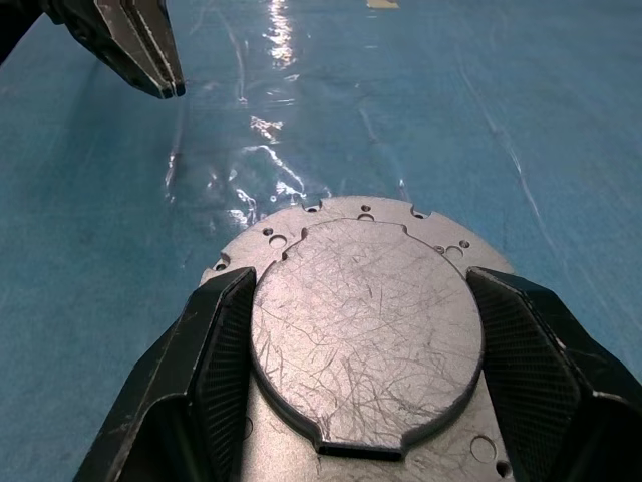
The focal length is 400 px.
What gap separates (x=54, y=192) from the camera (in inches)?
7.26

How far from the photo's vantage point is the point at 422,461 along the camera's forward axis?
7.2cm

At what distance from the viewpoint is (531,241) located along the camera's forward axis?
0.560 ft

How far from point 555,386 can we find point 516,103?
22.1cm

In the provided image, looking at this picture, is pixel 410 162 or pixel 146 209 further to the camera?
pixel 410 162

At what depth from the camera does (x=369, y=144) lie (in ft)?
0.69

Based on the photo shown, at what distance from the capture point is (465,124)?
22.4 centimetres

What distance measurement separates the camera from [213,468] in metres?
0.07

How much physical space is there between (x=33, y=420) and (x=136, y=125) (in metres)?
0.15

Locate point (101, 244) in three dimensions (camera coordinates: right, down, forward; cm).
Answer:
(-9.0, 0.1, 16.5)

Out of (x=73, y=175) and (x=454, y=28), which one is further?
(x=454, y=28)

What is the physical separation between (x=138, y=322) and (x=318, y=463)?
0.317 feet

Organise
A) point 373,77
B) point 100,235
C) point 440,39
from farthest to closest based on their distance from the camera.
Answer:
point 440,39, point 373,77, point 100,235

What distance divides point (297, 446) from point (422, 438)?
24 mm

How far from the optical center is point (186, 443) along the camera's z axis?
62 mm

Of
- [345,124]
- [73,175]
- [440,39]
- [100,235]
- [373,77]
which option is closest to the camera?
[100,235]

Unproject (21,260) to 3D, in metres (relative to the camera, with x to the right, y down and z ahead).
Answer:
(-0.121, 0.007, 0.159)

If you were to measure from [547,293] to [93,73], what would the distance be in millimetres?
286

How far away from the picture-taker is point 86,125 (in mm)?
219

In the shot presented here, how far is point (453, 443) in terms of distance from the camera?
2.93 inches

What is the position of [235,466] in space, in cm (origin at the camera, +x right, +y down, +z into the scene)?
(-1.5, 4.2, 7.3)

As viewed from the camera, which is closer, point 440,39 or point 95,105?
point 95,105

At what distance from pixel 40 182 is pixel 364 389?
0.19 meters
